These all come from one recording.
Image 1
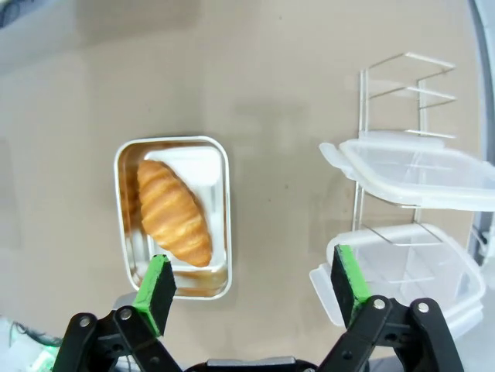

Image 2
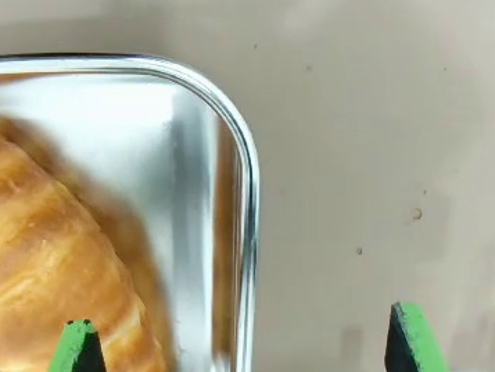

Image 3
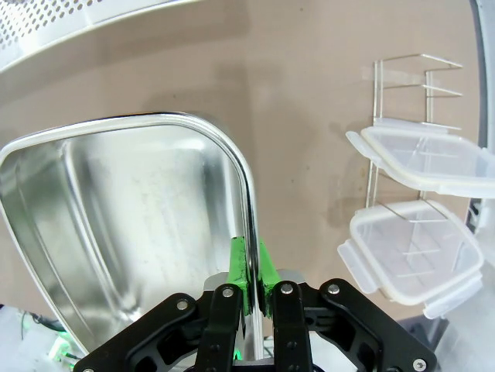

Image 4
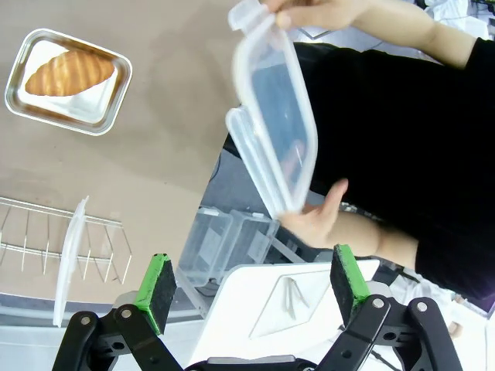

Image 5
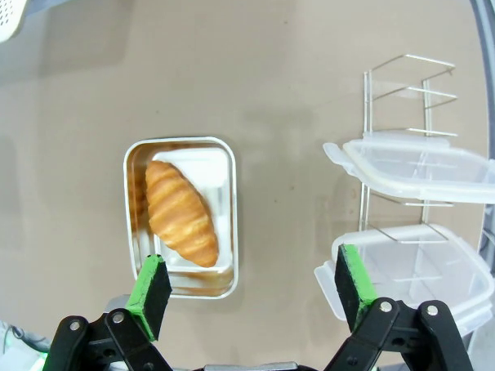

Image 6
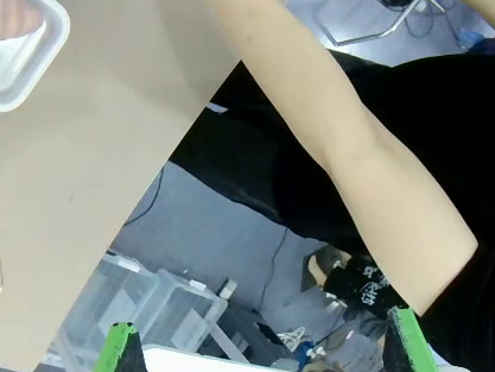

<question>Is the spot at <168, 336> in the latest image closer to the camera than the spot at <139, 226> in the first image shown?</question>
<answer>no</answer>
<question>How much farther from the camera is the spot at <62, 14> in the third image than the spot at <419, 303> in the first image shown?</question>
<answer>8.0 inches</answer>
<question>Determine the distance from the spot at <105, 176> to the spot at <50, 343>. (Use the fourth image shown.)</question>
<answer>approx. 56.3 inches</answer>
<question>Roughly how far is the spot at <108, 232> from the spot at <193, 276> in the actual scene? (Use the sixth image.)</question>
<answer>approx. 55.6 inches</answer>
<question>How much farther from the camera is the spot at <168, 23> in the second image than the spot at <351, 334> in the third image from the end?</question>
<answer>3.3 inches</answer>
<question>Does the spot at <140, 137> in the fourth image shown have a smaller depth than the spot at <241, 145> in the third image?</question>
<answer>no</answer>
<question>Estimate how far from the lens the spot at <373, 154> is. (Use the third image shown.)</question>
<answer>approx. 9.6 inches</answer>
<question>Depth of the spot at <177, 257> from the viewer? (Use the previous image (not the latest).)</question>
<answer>approx. 14.9 inches</answer>
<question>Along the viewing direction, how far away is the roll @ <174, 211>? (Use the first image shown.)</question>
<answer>approx. 12.0 inches</answer>
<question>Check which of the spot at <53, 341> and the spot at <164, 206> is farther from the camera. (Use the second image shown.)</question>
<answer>the spot at <164, 206></answer>
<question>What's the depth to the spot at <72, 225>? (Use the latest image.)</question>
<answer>approx. 22.6 inches</answer>
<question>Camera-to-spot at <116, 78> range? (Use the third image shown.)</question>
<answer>approx. 12.8 inches</answer>
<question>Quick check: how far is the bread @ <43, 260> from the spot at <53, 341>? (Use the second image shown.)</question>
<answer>approx. 1.0 inches</answer>
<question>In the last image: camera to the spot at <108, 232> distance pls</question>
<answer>approx. 24.2 inches</answer>
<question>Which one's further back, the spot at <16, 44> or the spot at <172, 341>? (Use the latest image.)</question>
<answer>the spot at <172, 341></answer>
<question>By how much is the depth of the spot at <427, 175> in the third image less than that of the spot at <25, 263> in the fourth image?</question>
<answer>7.7 inches</answer>
